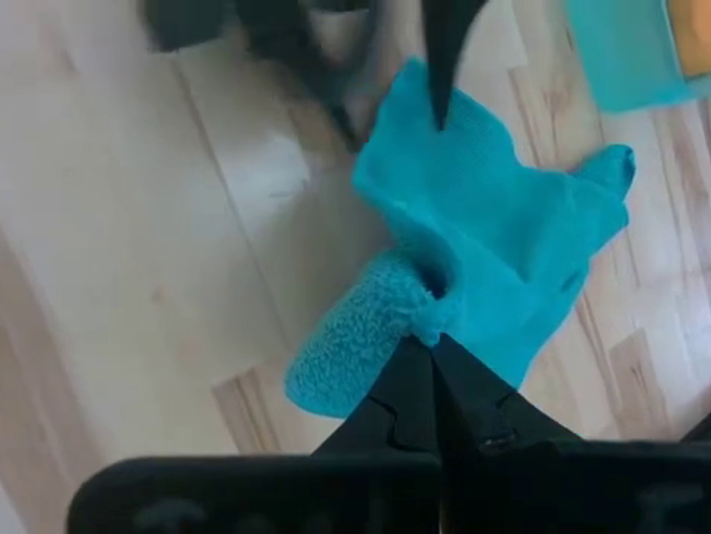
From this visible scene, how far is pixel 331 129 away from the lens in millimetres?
263

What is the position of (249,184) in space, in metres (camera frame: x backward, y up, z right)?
(-0.245, 0.042, -0.053)

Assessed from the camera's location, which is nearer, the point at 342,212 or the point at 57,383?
the point at 57,383

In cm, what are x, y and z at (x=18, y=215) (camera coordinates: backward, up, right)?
(-20.6, 2.2, -14.2)

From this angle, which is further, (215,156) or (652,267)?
(652,267)

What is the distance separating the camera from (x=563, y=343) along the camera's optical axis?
33.3cm

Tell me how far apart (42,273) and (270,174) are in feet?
0.366

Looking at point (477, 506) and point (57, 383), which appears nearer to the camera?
point (477, 506)

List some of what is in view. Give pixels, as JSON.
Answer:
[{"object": "teal towel", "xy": [416, 303]}]

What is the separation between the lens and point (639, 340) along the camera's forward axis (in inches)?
14.39

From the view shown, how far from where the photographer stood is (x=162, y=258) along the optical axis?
22.8 cm

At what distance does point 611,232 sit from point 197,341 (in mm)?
271

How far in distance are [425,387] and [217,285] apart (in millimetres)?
180

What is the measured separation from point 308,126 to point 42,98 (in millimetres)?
120

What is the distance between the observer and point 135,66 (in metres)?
0.224

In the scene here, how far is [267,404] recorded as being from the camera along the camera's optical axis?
0.814ft

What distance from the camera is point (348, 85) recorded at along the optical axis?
0.268 metres

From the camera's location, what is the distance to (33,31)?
0.684 feet
